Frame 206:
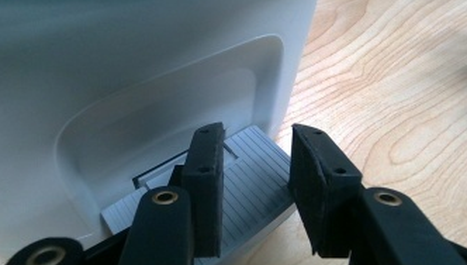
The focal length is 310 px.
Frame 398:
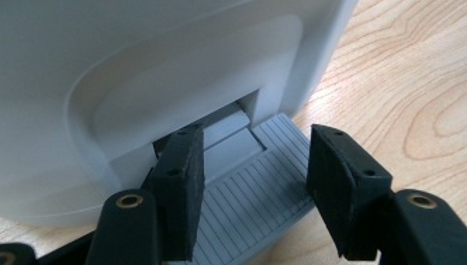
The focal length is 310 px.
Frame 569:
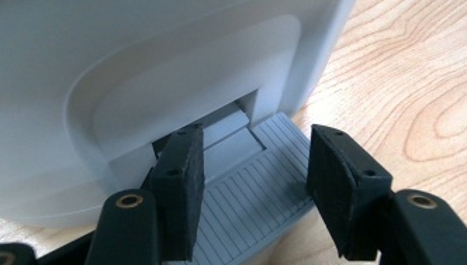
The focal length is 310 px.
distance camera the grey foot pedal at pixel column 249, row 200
95 mm
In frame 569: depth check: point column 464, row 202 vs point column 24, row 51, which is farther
Point column 464, row 202
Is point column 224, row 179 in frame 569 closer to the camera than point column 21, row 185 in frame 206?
No
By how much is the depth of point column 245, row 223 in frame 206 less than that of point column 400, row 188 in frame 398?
31 mm
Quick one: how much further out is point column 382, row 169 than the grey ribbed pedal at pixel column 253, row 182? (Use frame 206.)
51 mm
